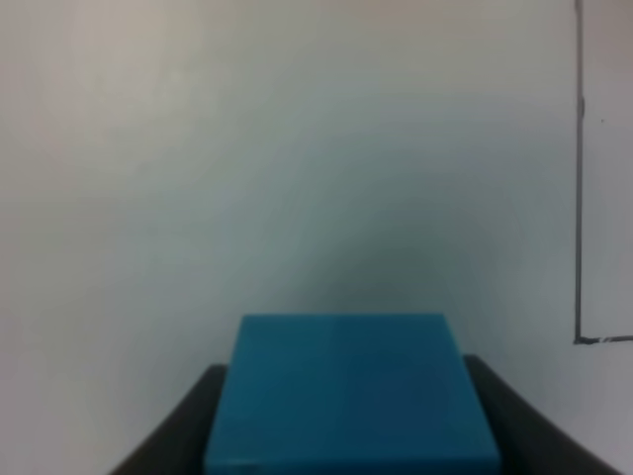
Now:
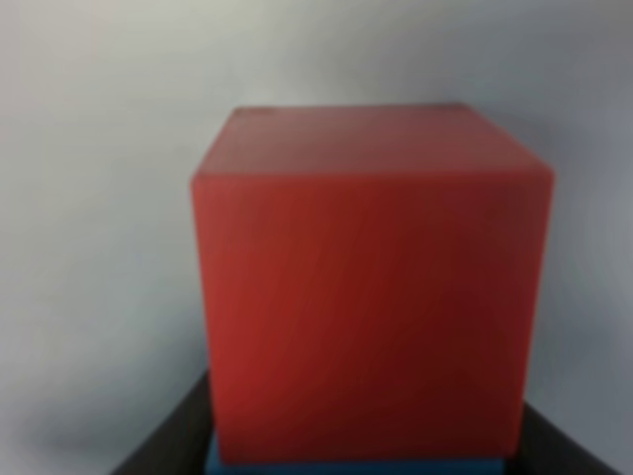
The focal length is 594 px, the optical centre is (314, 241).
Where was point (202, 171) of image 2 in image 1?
moved
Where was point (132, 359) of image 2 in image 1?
[235, 43]
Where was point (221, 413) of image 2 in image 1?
out of view
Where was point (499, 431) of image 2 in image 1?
out of view
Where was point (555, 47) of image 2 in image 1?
out of view
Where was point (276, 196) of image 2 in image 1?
out of view
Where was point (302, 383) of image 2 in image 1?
out of view
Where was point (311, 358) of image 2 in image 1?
out of view
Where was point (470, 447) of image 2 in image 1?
out of view
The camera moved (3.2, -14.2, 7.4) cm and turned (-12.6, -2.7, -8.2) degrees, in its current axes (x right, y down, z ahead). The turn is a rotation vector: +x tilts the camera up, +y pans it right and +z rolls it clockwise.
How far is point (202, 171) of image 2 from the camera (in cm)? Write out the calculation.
Match in image 1: it moved, so can't triangulate
Depth ≈ 6.9 cm
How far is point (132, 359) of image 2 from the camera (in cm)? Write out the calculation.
Match in image 1: (235, 43)
Lens distortion: small
Without the rotation = (235, 43) rotated by (12.6, 2.7, 8.2) degrees = (298, -123)
Shift in y = -123 - 359 = -482 px
Pixels from centre = -123 - 241 = -364 px
Depth = (focal length × move down - pixels from centre × move ahead) / shift = (594 × (-14.2) - (-364) × 7.4) / (-482) = (-8434.8 - (-2693.6)) / (-482) = -5741.2 / (-482) = 11.9 cm
